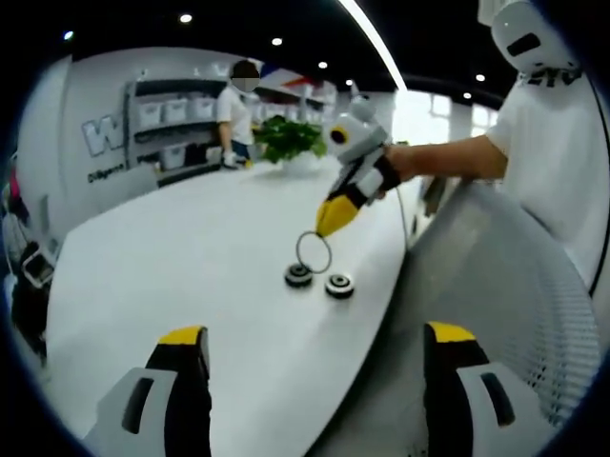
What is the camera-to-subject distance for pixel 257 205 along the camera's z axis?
60.6 cm

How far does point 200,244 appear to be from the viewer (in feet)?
1.29

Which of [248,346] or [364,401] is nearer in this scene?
[364,401]

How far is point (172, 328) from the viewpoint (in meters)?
0.20

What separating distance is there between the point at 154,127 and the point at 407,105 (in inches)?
200.68

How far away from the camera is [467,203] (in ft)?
0.83

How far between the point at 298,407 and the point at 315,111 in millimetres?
4328

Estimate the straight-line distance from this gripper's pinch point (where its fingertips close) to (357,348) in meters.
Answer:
0.12

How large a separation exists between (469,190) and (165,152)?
2.50 metres

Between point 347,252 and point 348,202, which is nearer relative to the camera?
point 348,202

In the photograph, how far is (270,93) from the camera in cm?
259.0

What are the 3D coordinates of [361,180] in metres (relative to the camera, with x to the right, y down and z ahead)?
(0.055, -0.060, 0.215)

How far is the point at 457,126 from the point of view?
11.045ft

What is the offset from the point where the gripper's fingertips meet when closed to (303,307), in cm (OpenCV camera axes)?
(-1.5, 3.9, 14.6)

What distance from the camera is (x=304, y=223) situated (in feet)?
1.62

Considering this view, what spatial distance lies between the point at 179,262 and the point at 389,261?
0.40m

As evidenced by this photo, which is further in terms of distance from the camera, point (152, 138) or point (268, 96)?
point (268, 96)

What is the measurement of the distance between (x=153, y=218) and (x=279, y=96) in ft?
10.60

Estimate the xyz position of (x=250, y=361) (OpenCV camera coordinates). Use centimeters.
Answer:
(-6.7, 13.8, 18.3)

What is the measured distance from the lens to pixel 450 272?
21.9cm

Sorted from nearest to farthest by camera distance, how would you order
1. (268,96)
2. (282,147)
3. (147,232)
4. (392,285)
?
(392,285), (147,232), (282,147), (268,96)

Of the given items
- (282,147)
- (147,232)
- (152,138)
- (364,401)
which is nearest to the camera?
(364,401)

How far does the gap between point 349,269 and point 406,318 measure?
128mm

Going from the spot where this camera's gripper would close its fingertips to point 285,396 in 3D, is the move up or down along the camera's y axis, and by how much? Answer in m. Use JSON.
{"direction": "down", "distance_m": 0.098}

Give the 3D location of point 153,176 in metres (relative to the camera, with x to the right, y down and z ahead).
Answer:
(-0.962, -0.354, 0.926)

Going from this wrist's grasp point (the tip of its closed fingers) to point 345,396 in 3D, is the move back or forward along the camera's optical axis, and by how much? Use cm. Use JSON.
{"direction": "forward", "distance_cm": 4.1}

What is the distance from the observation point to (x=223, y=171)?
1157mm
